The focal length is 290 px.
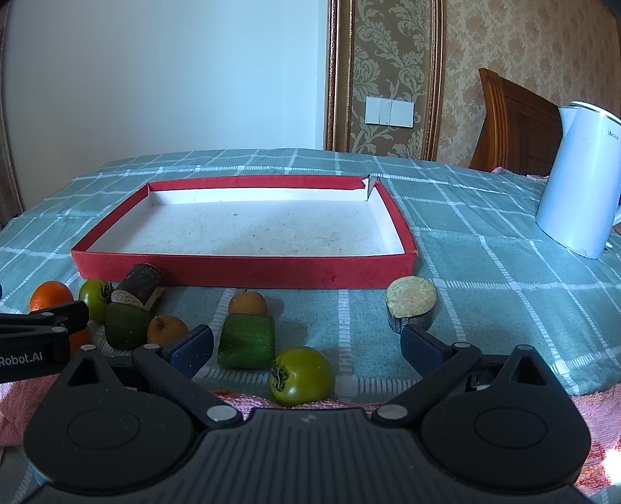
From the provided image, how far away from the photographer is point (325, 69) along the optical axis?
0.715m

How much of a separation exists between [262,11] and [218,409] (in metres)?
0.994

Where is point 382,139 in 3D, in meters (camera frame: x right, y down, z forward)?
(0.241, -0.382, 0.859)

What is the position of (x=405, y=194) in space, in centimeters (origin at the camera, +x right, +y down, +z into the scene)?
(15.2, -10.0, 42.8)

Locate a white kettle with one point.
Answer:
(578,182)

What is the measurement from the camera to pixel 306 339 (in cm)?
18.7

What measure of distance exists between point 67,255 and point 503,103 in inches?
51.56

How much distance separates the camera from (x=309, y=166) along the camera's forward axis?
52.2 centimetres

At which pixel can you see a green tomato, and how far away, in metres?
(303,376), 0.129 metres

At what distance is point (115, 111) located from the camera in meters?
0.703

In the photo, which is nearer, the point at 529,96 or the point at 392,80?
the point at 392,80

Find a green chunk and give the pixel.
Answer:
(247,341)

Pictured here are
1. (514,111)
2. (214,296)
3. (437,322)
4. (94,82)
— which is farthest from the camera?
(514,111)

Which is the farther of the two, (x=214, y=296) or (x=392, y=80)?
(x=392, y=80)

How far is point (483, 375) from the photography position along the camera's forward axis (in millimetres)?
75

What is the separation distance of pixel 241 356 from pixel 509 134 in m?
1.185

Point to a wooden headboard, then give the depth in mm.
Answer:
[516,128], 848 mm

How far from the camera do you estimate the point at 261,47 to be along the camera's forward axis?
712mm

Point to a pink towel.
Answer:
(598,411)

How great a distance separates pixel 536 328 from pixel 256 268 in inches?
9.47

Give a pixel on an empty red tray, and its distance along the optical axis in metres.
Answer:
[241, 270], 0.214 metres

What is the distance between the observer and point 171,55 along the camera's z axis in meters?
0.660

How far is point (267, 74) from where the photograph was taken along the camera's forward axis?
0.765 m
